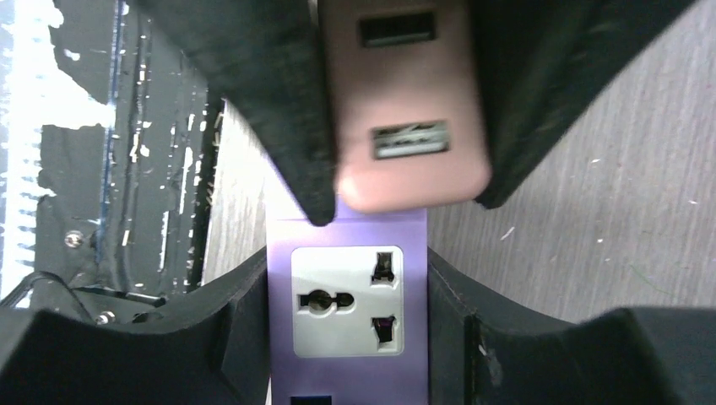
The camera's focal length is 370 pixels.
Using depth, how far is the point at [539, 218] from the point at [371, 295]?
approx. 13.9 centimetres
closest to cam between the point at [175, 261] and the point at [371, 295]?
the point at [371, 295]
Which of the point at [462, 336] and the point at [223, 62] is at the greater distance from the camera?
the point at [462, 336]
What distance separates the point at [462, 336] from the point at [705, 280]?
approx. 21.2 centimetres
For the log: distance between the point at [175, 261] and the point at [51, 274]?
approx. 8.1 centimetres
